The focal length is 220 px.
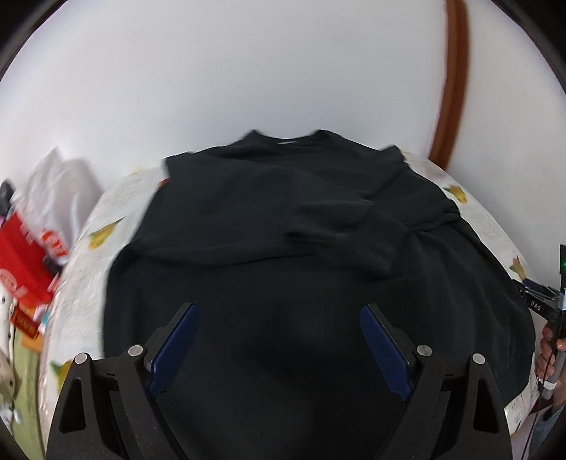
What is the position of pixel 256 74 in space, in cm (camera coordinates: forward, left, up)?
(35.6, 5.3, 36.2)

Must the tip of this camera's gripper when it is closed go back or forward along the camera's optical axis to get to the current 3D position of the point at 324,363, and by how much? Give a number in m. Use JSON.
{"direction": "forward", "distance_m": 0.037}

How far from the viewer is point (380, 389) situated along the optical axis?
14.4cm

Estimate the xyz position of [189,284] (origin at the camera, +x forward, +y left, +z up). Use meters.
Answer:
(0.220, 0.099, -0.042)

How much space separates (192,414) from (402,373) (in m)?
0.17

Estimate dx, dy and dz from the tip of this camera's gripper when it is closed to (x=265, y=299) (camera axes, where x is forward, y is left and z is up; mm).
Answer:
(85, 16, -19)

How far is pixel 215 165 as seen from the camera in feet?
1.10

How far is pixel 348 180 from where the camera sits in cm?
34.8

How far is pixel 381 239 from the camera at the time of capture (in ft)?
0.82

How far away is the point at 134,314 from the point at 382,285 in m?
0.27

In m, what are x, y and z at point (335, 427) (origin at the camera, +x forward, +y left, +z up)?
(0.125, -0.043, -0.145)

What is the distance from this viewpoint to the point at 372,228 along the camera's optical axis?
25.6 centimetres

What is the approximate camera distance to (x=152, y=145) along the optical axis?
0.40m

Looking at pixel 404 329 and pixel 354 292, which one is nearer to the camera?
pixel 404 329

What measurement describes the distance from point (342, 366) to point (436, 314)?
12.2 cm

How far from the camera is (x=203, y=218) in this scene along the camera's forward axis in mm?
267

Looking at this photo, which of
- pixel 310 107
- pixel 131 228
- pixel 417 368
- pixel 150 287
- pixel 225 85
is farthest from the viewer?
pixel 310 107

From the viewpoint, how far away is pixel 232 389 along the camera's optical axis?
0.509 feet

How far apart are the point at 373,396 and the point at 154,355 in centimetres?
17.1

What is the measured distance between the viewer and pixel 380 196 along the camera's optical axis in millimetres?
318

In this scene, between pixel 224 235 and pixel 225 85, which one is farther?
pixel 225 85

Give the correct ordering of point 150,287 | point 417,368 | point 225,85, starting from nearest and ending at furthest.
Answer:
1. point 417,368
2. point 150,287
3. point 225,85

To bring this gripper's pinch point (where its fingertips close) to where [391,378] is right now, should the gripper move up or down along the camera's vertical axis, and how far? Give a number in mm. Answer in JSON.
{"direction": "down", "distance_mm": 19}

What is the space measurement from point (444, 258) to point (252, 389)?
285 mm

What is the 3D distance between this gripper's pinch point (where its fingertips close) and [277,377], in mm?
82

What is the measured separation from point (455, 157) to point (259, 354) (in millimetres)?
740

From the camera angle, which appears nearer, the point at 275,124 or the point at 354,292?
the point at 354,292
